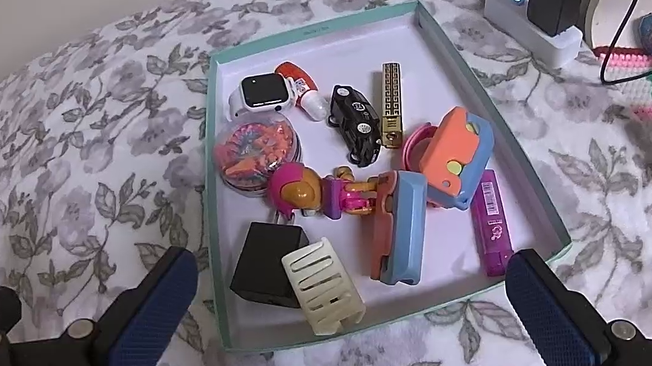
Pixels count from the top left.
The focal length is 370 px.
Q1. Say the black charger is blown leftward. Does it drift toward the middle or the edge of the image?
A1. The middle

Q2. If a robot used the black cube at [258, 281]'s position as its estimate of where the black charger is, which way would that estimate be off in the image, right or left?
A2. Left

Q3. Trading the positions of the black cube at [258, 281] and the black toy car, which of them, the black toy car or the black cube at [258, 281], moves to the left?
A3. The black toy car

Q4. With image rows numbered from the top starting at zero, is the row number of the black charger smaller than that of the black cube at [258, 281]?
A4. Yes

